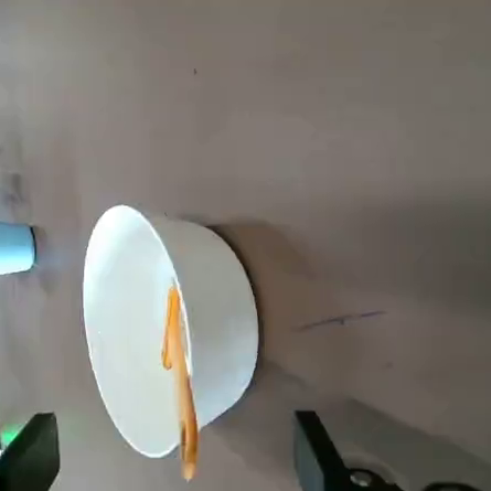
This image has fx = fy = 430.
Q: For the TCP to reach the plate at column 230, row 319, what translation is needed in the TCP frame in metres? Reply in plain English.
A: The move is 0.020 meters right, 0.031 meters up and 0.022 meters forward.
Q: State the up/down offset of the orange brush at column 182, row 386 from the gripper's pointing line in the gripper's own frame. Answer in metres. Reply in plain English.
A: Jog 0.012 meters up.
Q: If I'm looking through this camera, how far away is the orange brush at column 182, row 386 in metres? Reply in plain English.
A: That's 0.151 meters.
